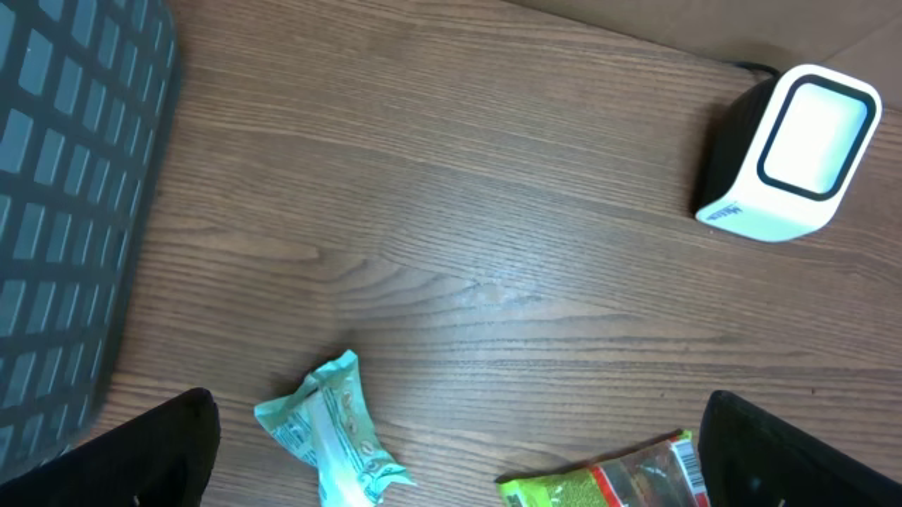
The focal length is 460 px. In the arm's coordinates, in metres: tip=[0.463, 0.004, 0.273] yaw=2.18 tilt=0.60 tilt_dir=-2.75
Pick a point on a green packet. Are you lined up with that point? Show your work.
Green packet: pixel (317, 421)
Where the gripper would land if lowered vertically: (400, 340)
Gap right in the picture ≈ -0.057 m
Gap up in the picture ≈ -0.053 m
Picture right, in the arm's axes = (cos(yaw), sin(yaw)) = (cos(2.18), sin(2.18)) = (-0.572, 0.820)
Picture up, in the arm's axes = (-sin(yaw), cos(yaw)) = (-0.820, -0.572)
Move = gap right × picture right + gap up × picture up = -0.057 × (-0.572, 0.820) + (-0.053) × (-0.820, -0.572) = (0.076, -0.016) m
Goal = tip + move = (0.463, 0.004) + (0.076, -0.016) = (0.539, -0.012) m
Distance to move = √(0.076² + (-0.016)²) = 0.078 m
Lined up (within 0.02 m)? 0.078 ≥ 0.02, so no
